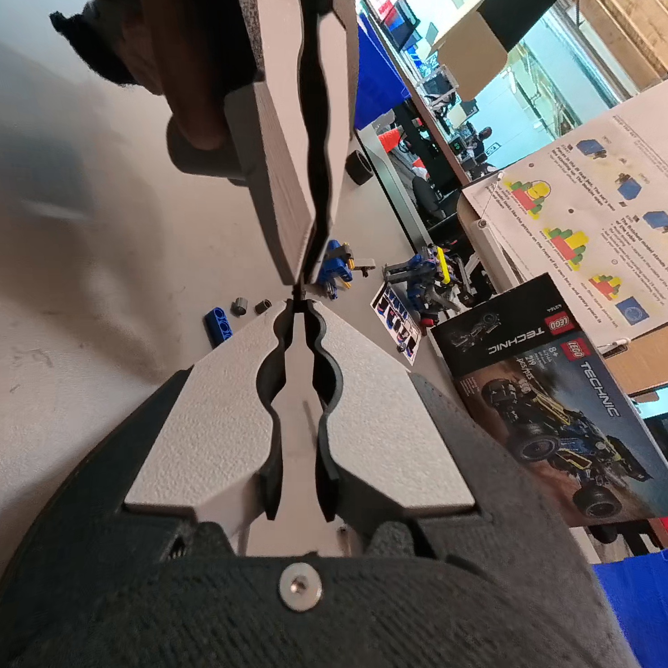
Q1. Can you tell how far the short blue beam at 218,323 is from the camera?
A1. It's 0.18 metres away.

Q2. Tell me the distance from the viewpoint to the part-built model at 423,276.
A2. Roughly 0.43 metres from the viewpoint.

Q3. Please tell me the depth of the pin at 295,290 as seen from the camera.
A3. It's about 0.14 metres away.

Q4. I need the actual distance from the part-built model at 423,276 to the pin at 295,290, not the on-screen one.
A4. About 0.31 metres apart.

